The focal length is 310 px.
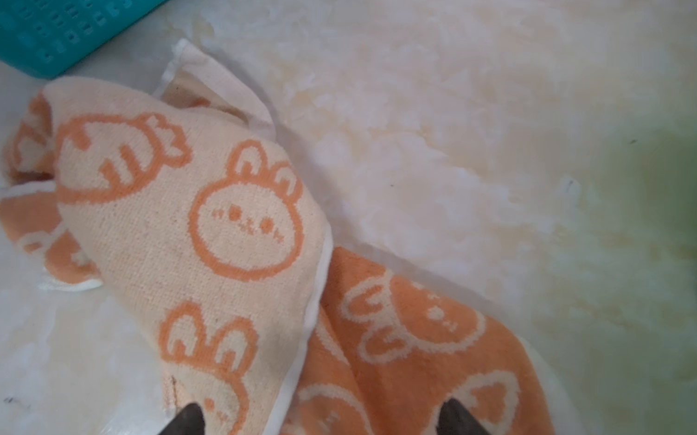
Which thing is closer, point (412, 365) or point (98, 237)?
point (98, 237)

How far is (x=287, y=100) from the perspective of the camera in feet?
0.690

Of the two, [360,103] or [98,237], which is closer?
[98,237]

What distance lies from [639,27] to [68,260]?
35.1cm

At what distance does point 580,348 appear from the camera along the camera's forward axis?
0.164 m

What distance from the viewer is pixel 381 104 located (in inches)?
8.27

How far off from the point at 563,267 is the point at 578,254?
0.011 m

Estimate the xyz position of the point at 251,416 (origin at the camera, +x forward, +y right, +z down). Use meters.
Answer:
(0.121, -0.040, 0.077)

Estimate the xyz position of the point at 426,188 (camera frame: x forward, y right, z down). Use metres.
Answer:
(0.191, 0.045, -0.015)

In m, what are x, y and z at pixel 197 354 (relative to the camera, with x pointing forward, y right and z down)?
(0.115, -0.060, 0.051)

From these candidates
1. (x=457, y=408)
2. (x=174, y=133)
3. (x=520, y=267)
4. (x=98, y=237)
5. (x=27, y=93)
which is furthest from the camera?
(x=27, y=93)

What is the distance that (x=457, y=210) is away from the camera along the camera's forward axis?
0.187 m

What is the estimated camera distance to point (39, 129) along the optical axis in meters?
0.123

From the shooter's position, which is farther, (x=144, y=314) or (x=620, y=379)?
(x=620, y=379)

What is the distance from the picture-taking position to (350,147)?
19.9cm

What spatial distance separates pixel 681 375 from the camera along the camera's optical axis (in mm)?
160

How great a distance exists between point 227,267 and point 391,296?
77 millimetres

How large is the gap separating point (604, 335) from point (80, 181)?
24.6cm

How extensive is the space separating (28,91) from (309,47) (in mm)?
204

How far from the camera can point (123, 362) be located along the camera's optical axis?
0.154 m

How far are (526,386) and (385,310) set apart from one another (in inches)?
2.70

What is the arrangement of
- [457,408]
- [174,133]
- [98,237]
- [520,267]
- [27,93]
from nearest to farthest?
[457,408], [98,237], [174,133], [520,267], [27,93]

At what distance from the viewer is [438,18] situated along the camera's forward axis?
0.234 metres
